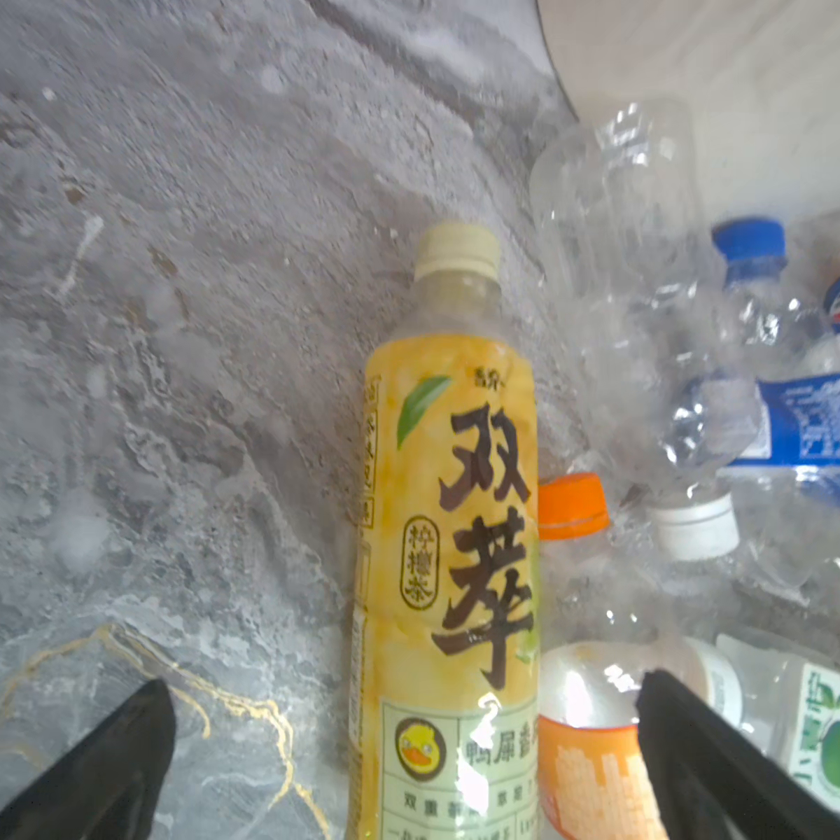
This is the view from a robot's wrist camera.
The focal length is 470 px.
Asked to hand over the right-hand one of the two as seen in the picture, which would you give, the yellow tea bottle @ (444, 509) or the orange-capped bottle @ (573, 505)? The orange-capped bottle.
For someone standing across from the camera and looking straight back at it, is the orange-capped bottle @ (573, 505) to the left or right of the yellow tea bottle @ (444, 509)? Left.
